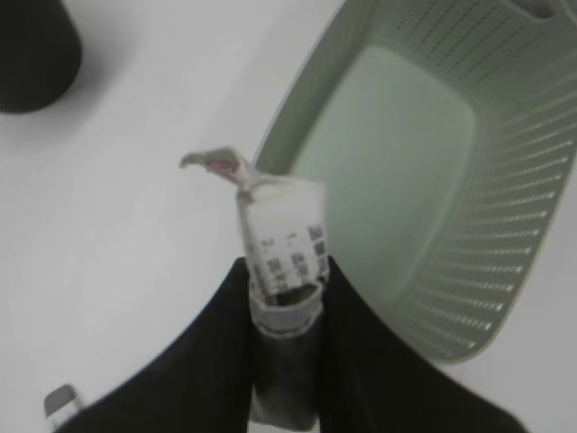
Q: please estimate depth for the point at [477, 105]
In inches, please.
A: The camera is 12.8 inches from the point at [477, 105].
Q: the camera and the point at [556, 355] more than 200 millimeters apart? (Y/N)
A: Y
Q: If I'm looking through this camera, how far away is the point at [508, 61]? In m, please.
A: It's 0.286 meters away.
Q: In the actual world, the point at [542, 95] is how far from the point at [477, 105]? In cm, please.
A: They're about 5.2 centimeters apart.
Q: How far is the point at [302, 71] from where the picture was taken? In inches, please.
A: It's 10.1 inches away.
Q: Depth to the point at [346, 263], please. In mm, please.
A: Its depth is about 294 millimeters.
